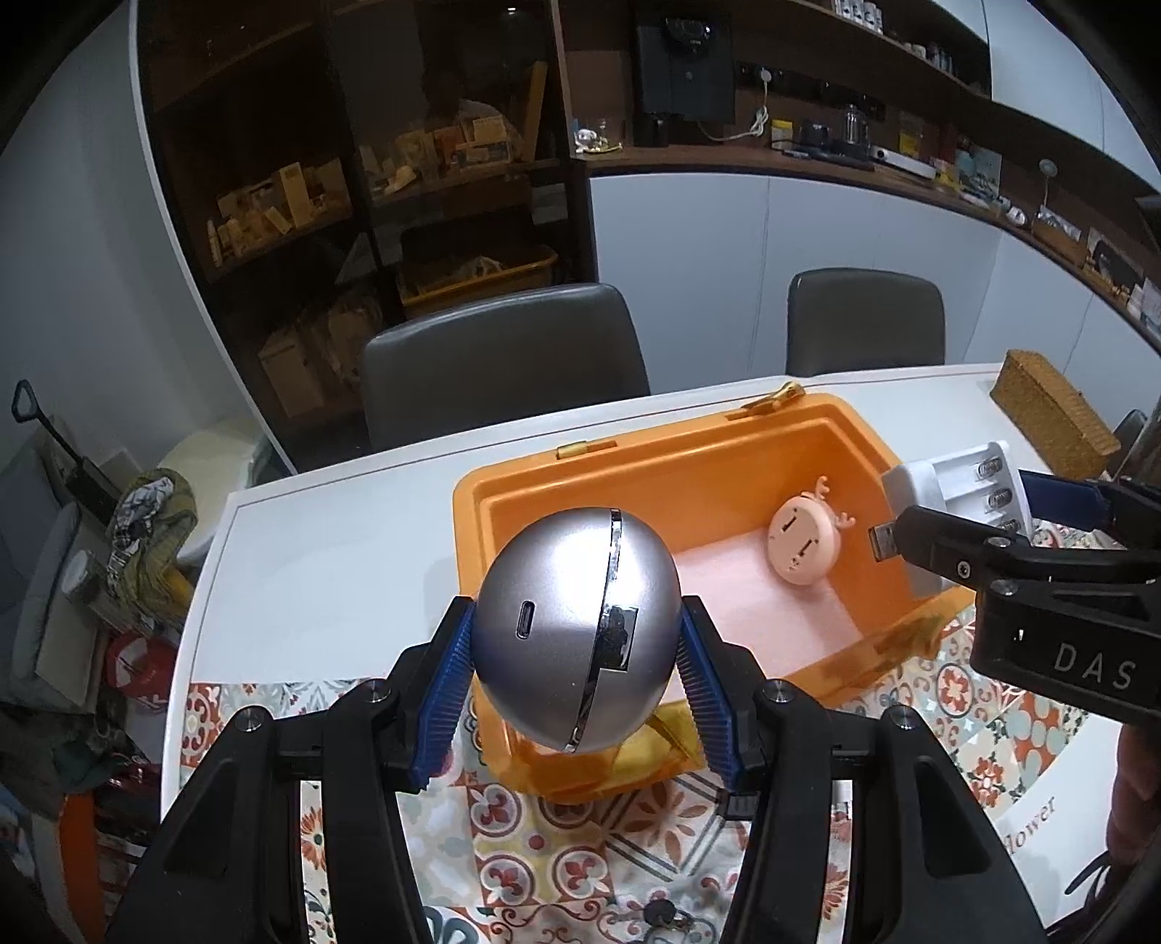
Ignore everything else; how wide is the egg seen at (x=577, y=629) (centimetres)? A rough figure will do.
5 centimetres.
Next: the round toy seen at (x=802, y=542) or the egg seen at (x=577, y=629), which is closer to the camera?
The egg.
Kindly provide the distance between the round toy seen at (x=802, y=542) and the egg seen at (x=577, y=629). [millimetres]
288 millimetres.
